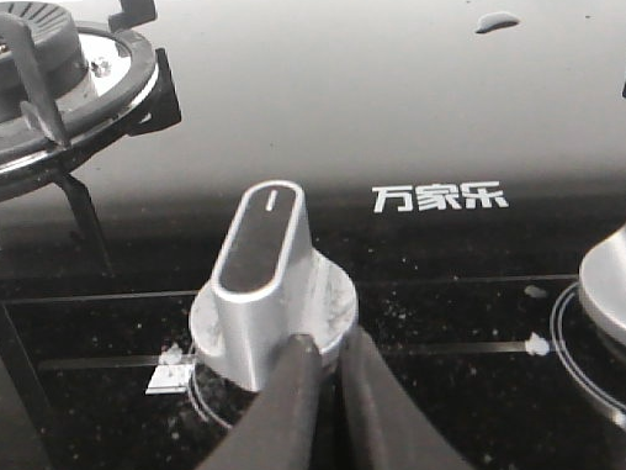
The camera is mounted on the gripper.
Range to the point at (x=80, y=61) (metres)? 0.316 metres
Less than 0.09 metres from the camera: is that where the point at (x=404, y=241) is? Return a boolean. False
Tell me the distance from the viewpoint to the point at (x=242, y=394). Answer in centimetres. 15.9 centimetres
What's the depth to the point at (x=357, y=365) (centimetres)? 9.5 centimetres
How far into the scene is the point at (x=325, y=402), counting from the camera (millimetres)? 105 millimetres
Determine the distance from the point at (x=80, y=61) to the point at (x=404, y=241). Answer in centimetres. 21.0 centimetres
